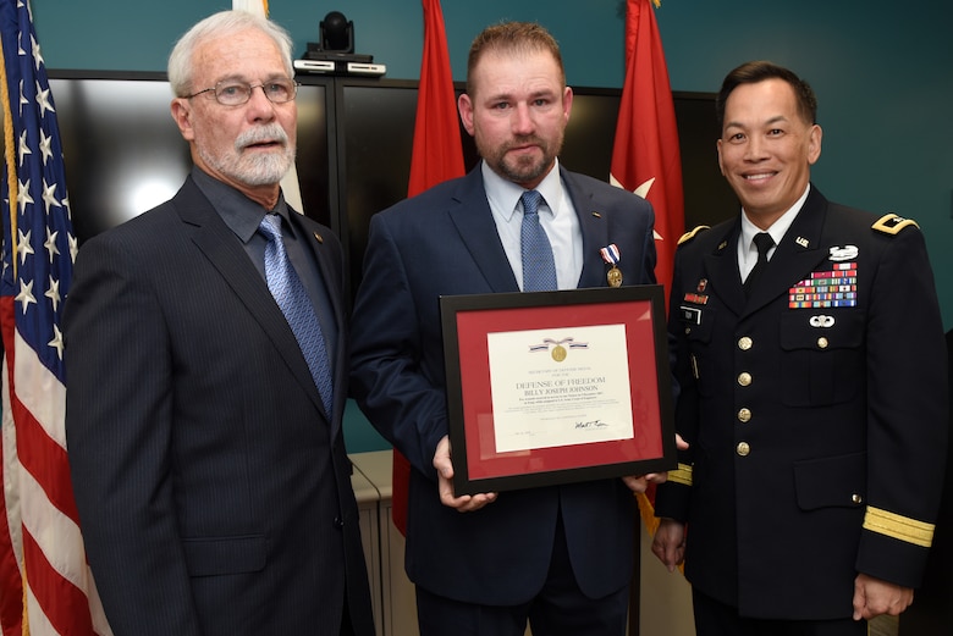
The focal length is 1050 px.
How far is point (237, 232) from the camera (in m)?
1.611
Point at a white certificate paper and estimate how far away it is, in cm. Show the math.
Position in the image: (560, 387)
Opposite edges: (491, 394), (628, 379)
Apparent size = √((628 - 491)² + (394 - 379)²) = 138 px
Real size ≈ 21.3 cm
Depth = focal length × real size / apparent size = 1050 × 21.3 / 138 = 162.1 cm
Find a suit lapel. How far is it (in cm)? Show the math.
Position in the image: (242, 278)
Opposite edges: (183, 188), (323, 410)
Apparent size = √((323 - 183)² + (410 - 188)²) = 262 px
Real size ≈ 39.2 cm
Depth = focal length × real size / apparent size = 1050 × 39.2 / 262 = 157.1 cm
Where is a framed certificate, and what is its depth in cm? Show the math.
Position in the image: (557, 387)
Opposite edges: (447, 399), (670, 375)
Apparent size = √((670 - 447)² + (399 - 375)²) = 224 px
Real size ≈ 34.5 cm
Depth = focal length × real size / apparent size = 1050 × 34.5 / 224 = 161.7 cm
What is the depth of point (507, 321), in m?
1.594
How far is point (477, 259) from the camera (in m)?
1.700
